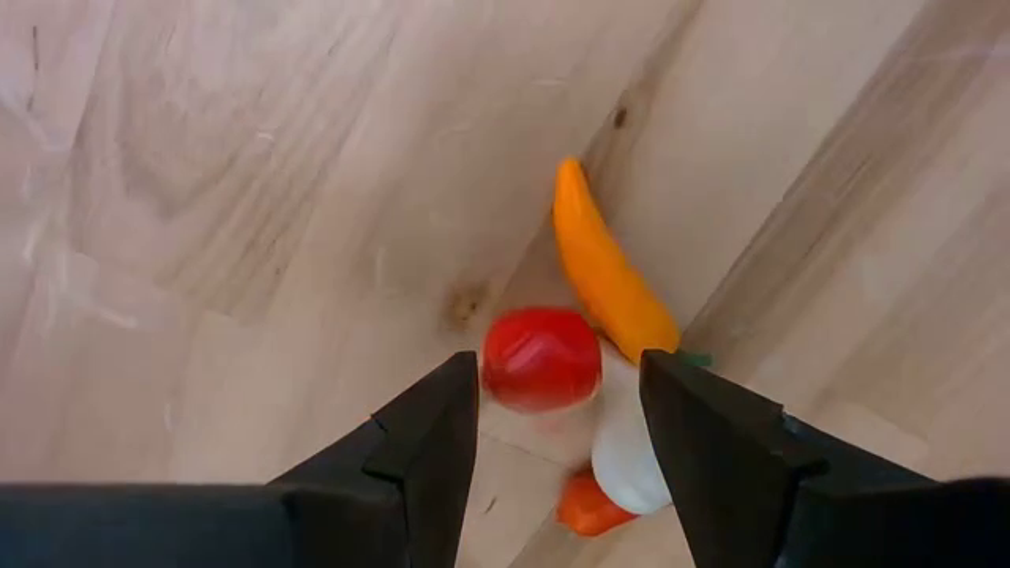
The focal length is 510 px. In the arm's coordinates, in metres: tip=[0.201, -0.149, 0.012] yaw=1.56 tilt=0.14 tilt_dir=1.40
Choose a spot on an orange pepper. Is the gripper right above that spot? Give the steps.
Orange pepper: at (609, 283)
Spot straight below the gripper: (556, 378)
Gap right in the image: about 0.014 m
Gap up in the image: about 0.017 m
Image right, in the arm's axes = (cos(yaw), sin(yaw)) = (cos(1.56), sin(1.56)) = (0.011, 1.000)
Image up, in the arm's axes = (-sin(yaw), cos(yaw)) = (-1.000, 0.011)
Move = gap right * image right + gap up * image up = 0.014 * (0.011, 1.000) + 0.017 * (-1.000, 0.011) = (-0.017, 0.014) m
New position = tip + move = (0.201, -0.149) + (-0.017, 0.014) = (0.184, -0.135) m
Distance to move = sqrt((-0.017)^2 + 0.014^2) = 0.022 m
Lined up (within 0.02 m)? 0.022 >= 0.02, so no
